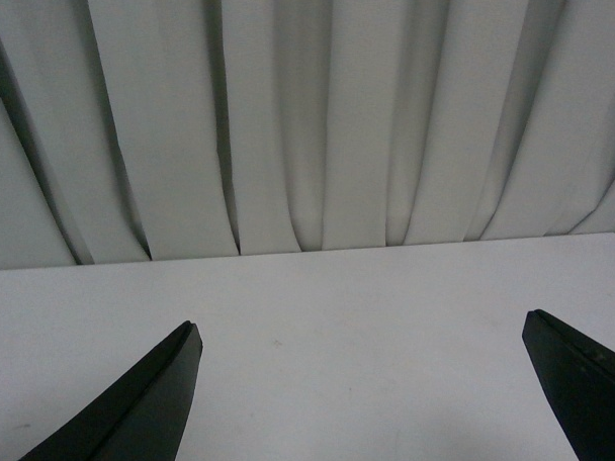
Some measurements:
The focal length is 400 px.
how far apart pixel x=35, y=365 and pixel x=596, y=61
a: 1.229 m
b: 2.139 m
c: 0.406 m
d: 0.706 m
d: 0.706 m
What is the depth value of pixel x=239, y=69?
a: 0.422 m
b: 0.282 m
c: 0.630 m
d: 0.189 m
a: 0.422 m
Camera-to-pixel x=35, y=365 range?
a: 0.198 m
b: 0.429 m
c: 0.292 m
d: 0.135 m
b: 0.429 m
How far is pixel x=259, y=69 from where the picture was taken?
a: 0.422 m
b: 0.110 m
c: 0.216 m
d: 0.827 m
a: 0.422 m
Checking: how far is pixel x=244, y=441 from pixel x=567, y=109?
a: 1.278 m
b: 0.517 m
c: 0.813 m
b: 0.517 m
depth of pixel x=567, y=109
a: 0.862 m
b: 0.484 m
b: 0.484 m
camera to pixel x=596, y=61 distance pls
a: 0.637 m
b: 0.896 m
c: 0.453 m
c: 0.453 m
